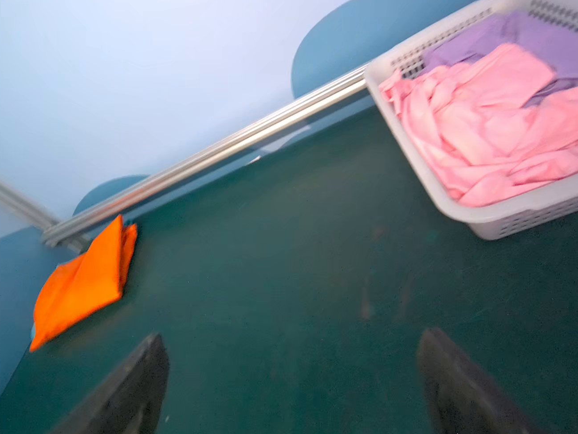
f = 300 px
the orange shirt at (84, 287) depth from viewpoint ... 0.65 metres
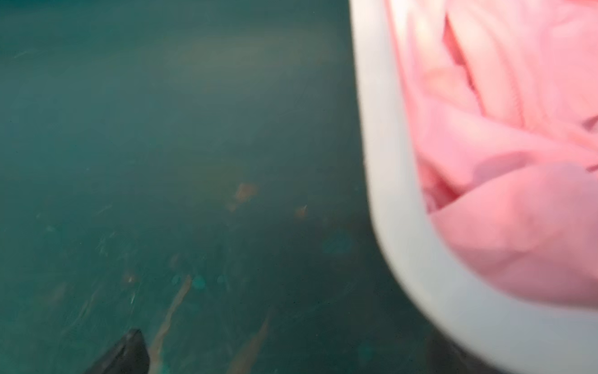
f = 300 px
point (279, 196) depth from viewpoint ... 0.20 metres
